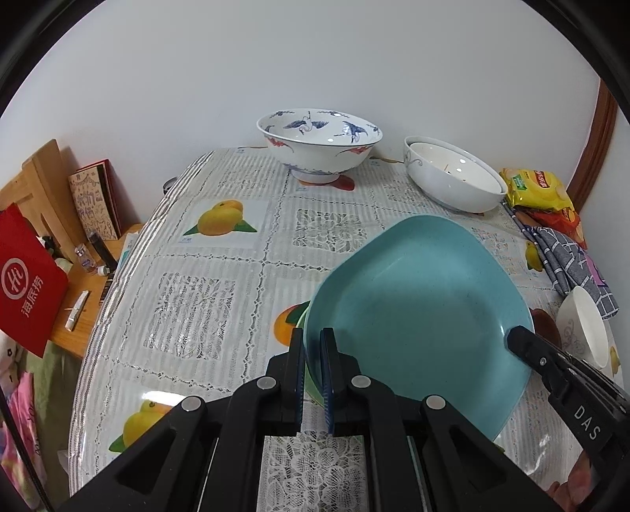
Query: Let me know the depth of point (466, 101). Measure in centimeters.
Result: Approximately 30.2cm.
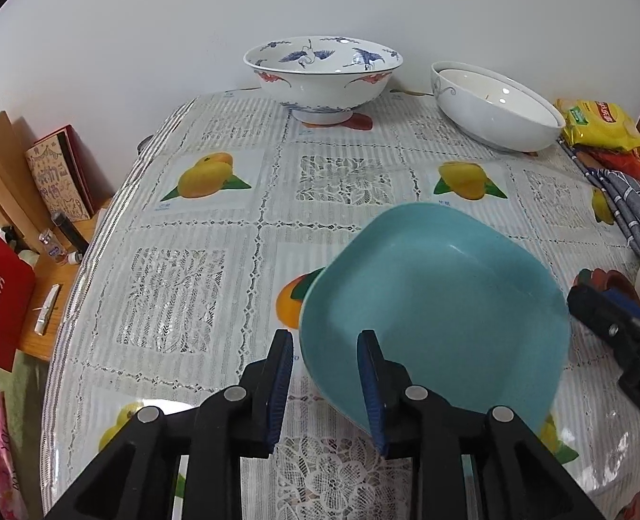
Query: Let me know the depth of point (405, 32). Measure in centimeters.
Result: Approximately 31.0cm.
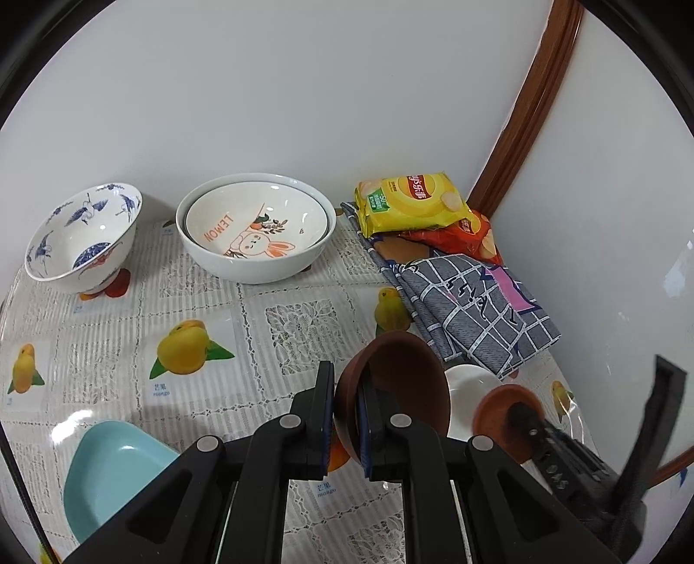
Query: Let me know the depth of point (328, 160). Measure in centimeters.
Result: Approximately 38.4cm.
